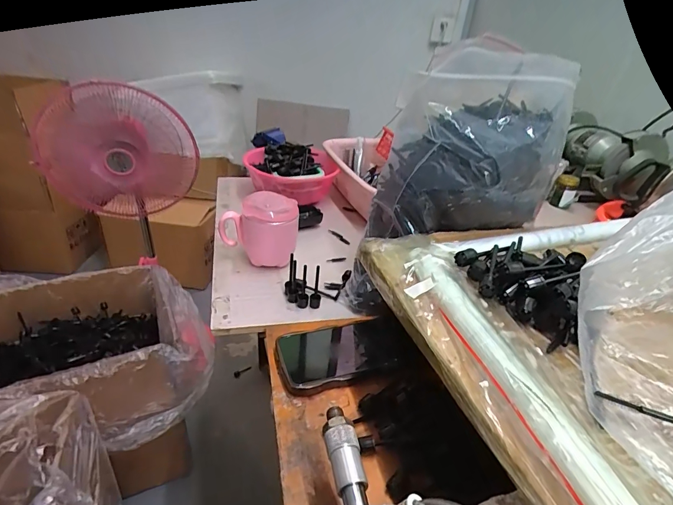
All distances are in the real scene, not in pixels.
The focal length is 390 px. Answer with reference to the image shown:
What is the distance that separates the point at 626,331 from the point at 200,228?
143.5 cm

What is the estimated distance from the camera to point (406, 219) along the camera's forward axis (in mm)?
462

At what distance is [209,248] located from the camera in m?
1.561

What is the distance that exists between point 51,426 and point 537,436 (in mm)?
683

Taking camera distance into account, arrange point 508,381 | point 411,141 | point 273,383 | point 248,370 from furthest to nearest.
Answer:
point 248,370 > point 411,141 > point 273,383 > point 508,381

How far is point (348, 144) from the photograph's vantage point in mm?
891

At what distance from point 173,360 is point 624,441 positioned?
2.498 feet

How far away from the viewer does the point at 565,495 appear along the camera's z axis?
0.188 meters

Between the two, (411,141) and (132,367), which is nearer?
(411,141)

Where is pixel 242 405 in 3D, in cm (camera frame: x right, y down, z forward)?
(-29.3, 47.4, 120.9)

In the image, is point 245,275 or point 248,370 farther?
point 248,370

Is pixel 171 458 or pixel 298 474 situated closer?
pixel 298 474

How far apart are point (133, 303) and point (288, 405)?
2.644 ft

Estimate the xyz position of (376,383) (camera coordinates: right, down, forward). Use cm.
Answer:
(4.2, 13.8, 41.1)

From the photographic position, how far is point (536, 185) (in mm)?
427

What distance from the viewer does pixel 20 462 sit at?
0.532 m

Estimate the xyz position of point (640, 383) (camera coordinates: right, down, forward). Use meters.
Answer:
(0.204, 0.087, 0.261)

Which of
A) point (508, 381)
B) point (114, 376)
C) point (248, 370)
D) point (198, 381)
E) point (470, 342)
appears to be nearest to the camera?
point (508, 381)

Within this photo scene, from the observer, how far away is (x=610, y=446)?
0.721 feet

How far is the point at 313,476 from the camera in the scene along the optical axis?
32.7 cm

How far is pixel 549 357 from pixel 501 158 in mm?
215

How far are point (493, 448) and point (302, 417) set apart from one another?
0.204m

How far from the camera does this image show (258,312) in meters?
0.497
